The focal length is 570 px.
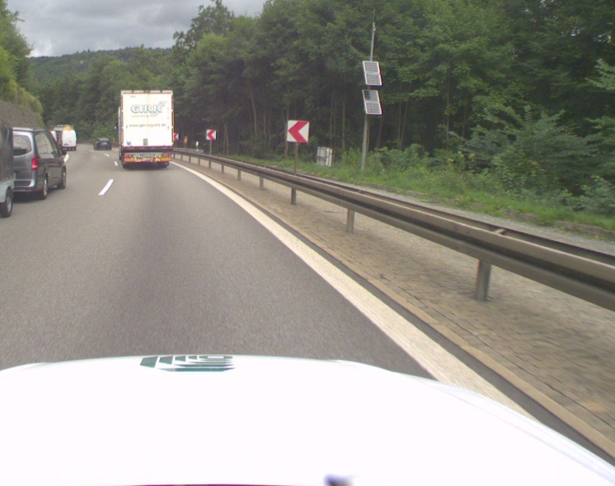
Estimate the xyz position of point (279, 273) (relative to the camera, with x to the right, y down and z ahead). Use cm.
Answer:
(-38, 34, 669)

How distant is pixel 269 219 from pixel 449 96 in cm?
2658

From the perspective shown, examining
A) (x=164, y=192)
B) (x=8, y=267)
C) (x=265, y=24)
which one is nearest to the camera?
(x=8, y=267)

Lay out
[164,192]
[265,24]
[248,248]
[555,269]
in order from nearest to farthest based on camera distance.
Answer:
[555,269], [248,248], [164,192], [265,24]

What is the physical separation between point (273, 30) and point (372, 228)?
36252mm

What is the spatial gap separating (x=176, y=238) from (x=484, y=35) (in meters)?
29.6

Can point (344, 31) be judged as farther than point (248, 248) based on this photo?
Yes

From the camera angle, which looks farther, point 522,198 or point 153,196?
point 522,198

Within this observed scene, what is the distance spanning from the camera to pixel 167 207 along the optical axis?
502 inches

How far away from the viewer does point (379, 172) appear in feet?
93.8

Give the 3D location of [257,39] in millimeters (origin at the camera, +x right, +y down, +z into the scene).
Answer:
(-4422, -17271, 47421)

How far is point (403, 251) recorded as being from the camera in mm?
8793

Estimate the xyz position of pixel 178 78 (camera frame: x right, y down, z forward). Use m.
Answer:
(-17.83, -22.07, 73.94)

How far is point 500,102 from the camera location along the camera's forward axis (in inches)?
1269

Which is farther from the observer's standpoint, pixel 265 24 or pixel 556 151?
pixel 265 24

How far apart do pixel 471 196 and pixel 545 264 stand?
1546 centimetres

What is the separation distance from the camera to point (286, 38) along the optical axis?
4358 centimetres

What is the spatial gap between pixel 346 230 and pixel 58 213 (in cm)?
609

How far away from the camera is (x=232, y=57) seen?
1971 inches

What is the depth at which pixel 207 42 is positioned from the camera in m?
62.5

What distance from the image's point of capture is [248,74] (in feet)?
152

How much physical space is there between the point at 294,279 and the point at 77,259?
2.88 m

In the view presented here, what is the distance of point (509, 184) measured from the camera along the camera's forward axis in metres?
22.4
